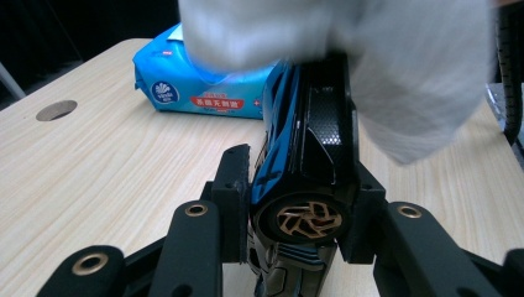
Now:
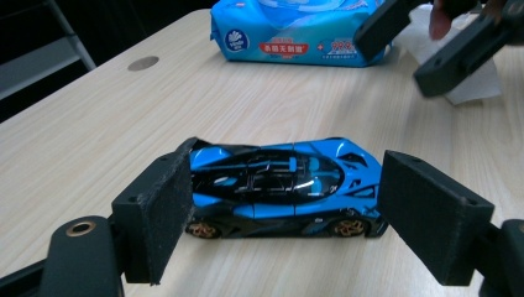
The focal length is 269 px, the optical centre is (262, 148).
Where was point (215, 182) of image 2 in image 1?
out of view
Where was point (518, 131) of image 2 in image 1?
[446, 205]
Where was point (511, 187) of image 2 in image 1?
hidden
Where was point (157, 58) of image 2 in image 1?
[75, 104]
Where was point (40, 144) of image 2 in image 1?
out of view
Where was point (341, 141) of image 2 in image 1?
hidden
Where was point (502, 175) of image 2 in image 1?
hidden
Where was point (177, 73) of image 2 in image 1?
[97, 126]
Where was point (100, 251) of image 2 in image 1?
on the gripper
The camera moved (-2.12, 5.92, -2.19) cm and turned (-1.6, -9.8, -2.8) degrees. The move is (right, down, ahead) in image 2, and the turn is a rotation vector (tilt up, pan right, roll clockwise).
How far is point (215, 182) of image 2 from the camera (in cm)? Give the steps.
Match in image 1: out of view, so can't triangulate
Estimated depth ~ 17.5 cm
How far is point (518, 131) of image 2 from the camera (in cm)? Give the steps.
Match in image 1: (446, 205)
Lens distortion: small
With the camera's turn undone = (446, 205) rotated by (1.6, 9.8, 2.8) degrees = (518, 216)
Shift in y = 216 - 131 = 85 px
Pixels from centre = 216 - 148 = 68 px
Depth = (focal length * move down - pixels from centre * move ahead) / shift = (269 * 5.92 - 68 * (-2.19)) / 85 = (1592.48 - (-148.92)) / 85 = 1741.4 / 85 = 20.5 cm
